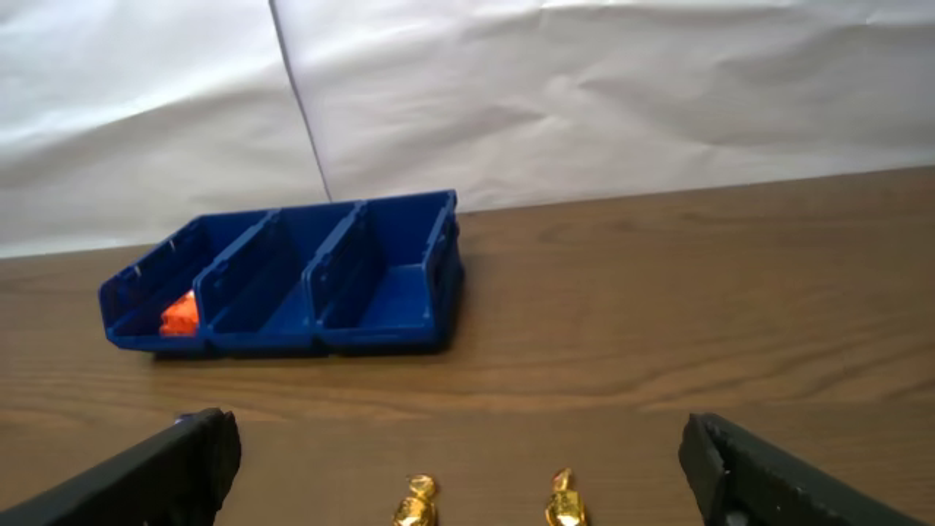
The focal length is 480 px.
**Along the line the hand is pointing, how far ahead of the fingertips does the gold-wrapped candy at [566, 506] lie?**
around 8.5cm

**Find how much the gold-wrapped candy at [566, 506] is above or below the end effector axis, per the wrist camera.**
14.9cm down

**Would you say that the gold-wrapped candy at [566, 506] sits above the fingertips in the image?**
no

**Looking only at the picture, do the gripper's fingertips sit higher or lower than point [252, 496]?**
higher

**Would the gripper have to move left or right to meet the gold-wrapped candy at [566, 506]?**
right

